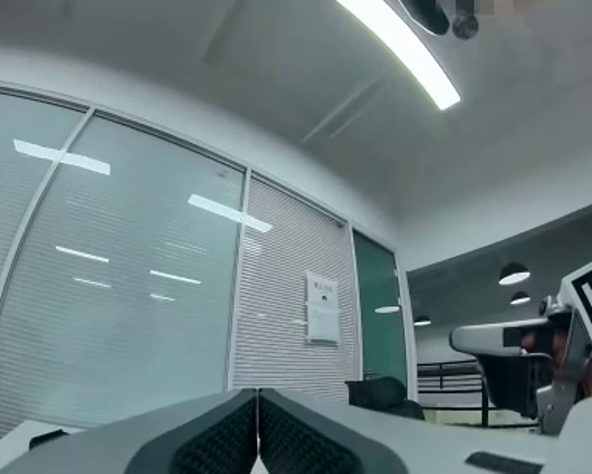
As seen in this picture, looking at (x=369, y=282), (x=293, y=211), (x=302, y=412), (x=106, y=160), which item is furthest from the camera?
(x=369, y=282)

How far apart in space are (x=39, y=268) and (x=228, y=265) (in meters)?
0.92

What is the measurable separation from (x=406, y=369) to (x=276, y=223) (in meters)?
1.96

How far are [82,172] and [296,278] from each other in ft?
4.58

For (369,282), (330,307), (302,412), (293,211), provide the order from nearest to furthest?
1. (302,412)
2. (330,307)
3. (293,211)
4. (369,282)

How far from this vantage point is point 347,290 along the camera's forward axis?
1.84 metres

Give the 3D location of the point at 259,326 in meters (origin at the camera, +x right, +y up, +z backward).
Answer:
(-0.193, -0.489, -1.209)

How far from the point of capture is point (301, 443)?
0.206 feet

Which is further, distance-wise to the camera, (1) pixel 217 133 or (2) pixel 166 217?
(1) pixel 217 133

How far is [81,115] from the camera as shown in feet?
3.22

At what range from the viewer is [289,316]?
1.37m

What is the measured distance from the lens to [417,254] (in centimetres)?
263.6

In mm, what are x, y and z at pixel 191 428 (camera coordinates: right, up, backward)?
(-31, -60, -53)

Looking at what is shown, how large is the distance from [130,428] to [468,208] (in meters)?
3.08

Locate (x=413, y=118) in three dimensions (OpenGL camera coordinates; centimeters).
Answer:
(139.0, 141.2, -261.7)

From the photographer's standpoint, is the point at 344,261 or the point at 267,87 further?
the point at 267,87

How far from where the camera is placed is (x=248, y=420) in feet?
0.26

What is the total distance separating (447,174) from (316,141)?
1625mm

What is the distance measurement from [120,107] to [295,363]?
1947mm

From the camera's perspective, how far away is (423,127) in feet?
8.88

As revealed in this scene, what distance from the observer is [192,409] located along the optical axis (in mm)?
67

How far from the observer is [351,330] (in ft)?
5.52

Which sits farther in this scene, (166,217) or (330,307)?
(330,307)
